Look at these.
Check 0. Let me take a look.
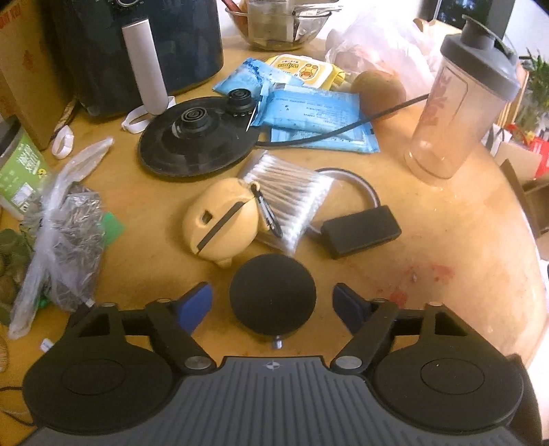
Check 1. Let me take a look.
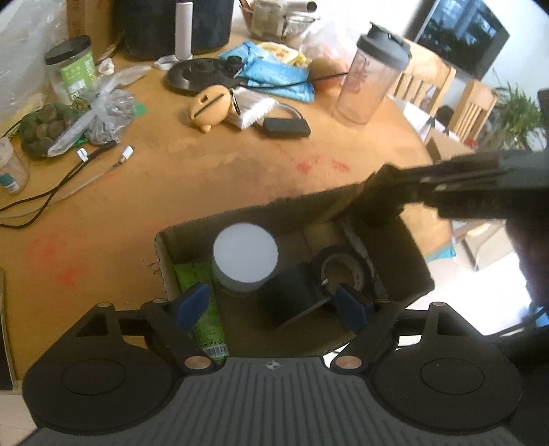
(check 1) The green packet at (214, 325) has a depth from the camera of 210 millimetres.
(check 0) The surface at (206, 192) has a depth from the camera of 168 millimetres.
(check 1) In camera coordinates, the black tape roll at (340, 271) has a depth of 262 millimetres.
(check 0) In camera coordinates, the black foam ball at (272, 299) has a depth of 132 millimetres.
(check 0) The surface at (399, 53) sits 234 millimetres from the camera.
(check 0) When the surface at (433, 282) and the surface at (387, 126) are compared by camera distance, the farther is the surface at (387, 126).
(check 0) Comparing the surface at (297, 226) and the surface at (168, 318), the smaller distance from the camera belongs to the surface at (168, 318).
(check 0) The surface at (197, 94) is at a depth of 302 millimetres.
